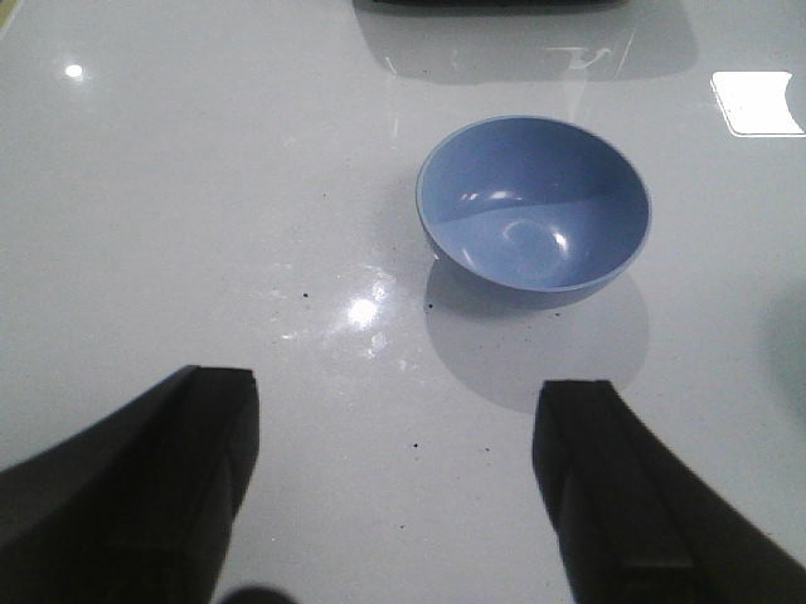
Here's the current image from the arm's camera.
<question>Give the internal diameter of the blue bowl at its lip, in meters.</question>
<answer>0.127</answer>
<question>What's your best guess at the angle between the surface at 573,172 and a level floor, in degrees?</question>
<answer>67</answer>
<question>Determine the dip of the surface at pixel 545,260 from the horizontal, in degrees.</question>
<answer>2</answer>
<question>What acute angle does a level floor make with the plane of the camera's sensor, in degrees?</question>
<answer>32</answer>
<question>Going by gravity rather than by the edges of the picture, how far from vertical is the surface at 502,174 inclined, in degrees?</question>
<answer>29</answer>
